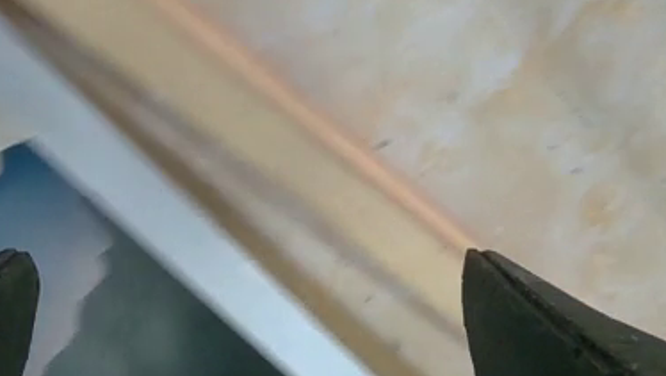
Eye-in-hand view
From the camera, how far is the point at x=143, y=106? A rough figure will do. -> approximately 7 inches
How far is the point at x=207, y=221 from me, looking through this camera? A rough figure will do. -> approximately 8 inches
What's the z-distance of the point at x=374, y=325 from the camera? A rough figure will do. -> approximately 9 inches
is the point at x=601, y=269 nearer to camera compared to the point at x=129, y=148 -> no
how far is it the point at x=143, y=106 to the point at x=601, y=269
A rough figure will do. -> approximately 6 inches
